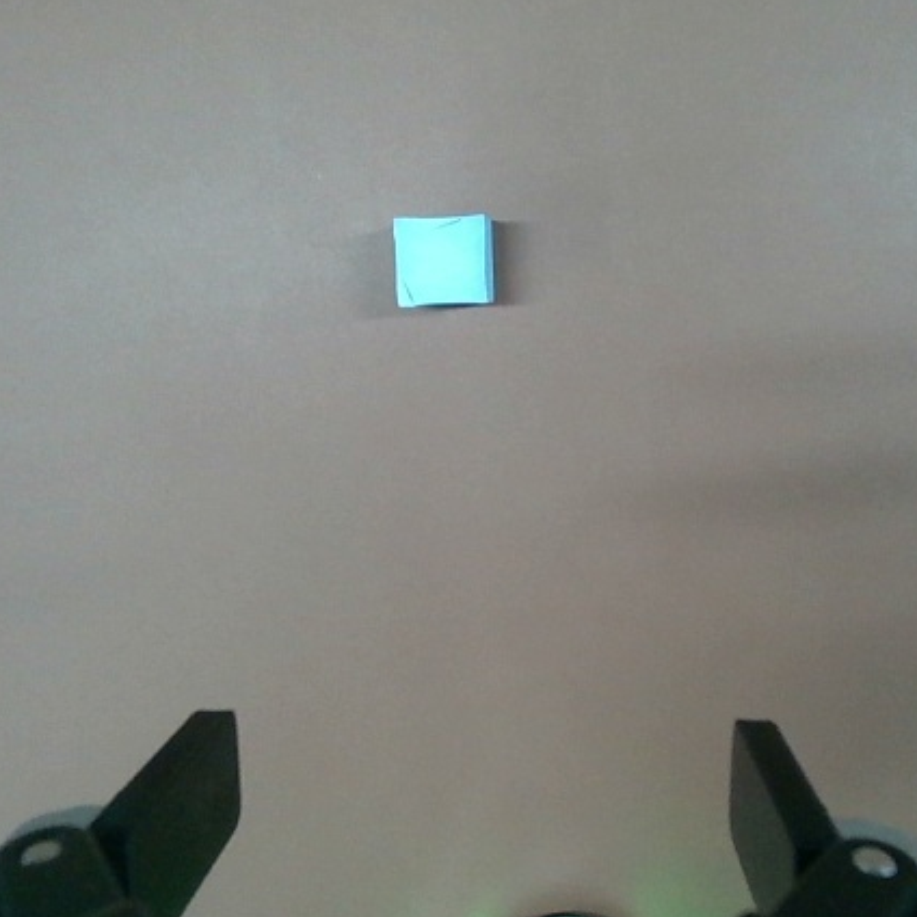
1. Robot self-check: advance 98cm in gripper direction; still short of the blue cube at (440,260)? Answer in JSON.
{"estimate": false}
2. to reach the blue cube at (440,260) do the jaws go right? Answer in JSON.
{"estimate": false}
